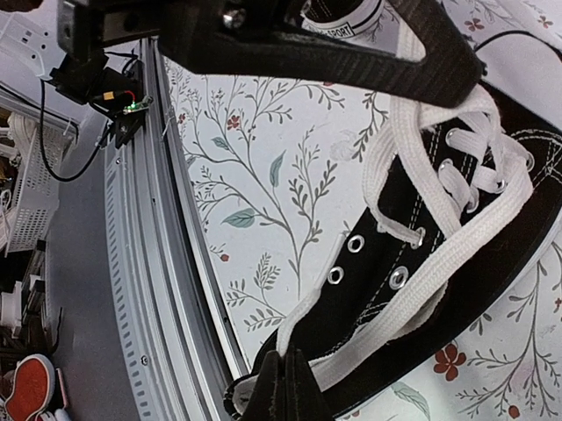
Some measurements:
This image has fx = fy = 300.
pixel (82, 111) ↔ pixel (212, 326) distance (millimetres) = 677
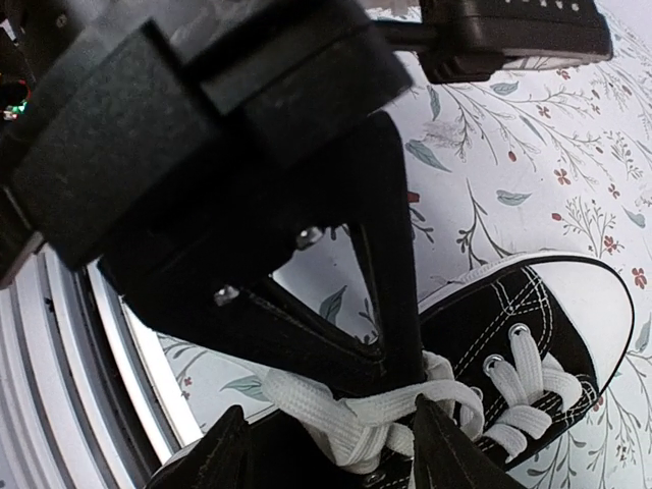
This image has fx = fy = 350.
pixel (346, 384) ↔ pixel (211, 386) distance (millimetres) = 88
